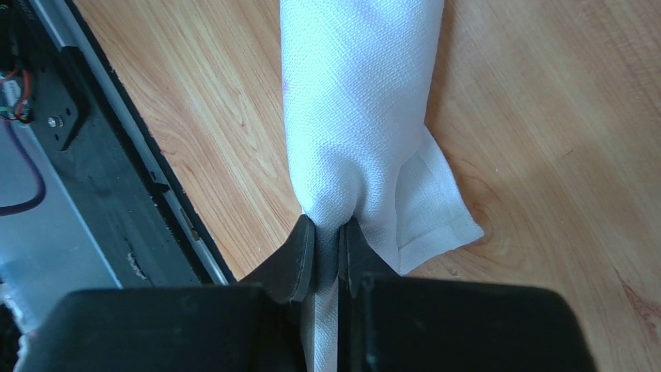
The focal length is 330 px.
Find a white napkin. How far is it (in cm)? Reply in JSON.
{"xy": [370, 172], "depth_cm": 12.3}
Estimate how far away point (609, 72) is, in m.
0.104
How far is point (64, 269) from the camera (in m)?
0.392
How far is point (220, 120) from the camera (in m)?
0.198
